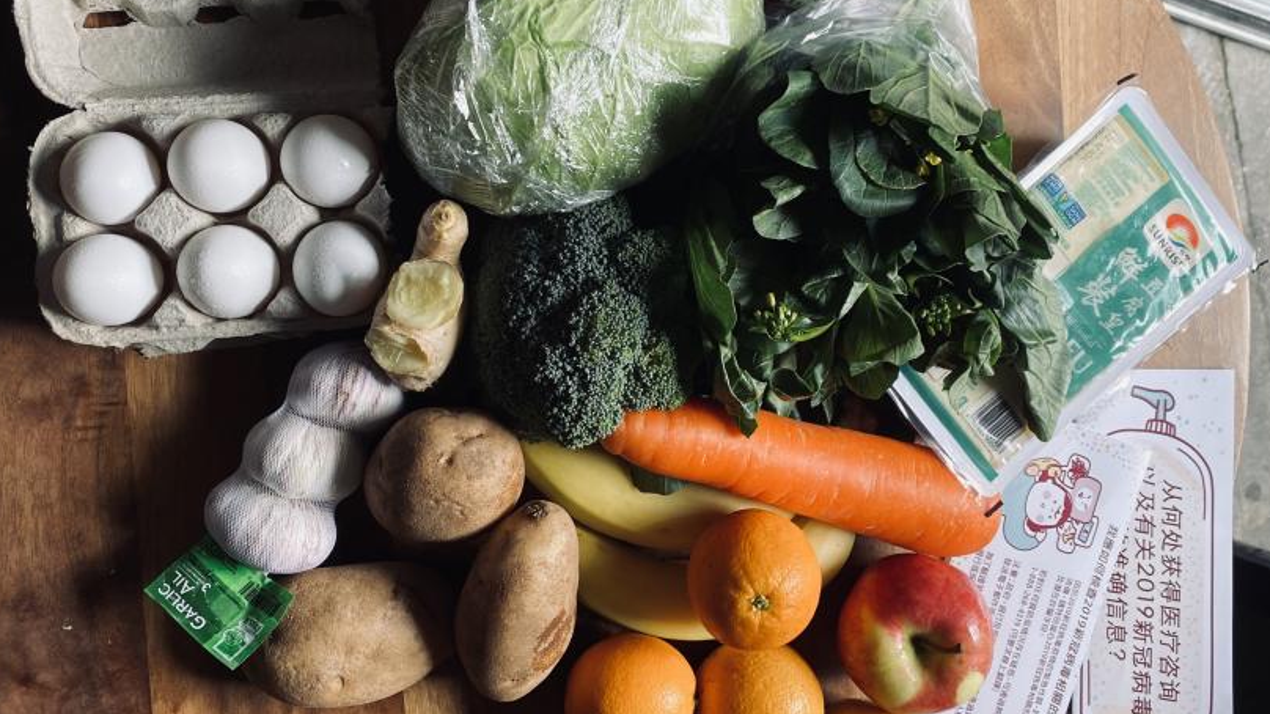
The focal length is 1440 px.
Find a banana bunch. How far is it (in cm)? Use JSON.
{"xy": [646, 538], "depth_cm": 64.1}
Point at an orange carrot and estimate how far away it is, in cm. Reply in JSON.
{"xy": [813, 475], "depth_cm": 64.5}
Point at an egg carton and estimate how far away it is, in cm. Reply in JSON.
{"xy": [195, 49], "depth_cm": 63.6}
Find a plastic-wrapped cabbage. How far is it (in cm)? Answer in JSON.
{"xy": [574, 49], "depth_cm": 55.7}
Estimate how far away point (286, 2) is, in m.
0.637
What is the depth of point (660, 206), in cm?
63.0
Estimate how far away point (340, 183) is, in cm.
59.7
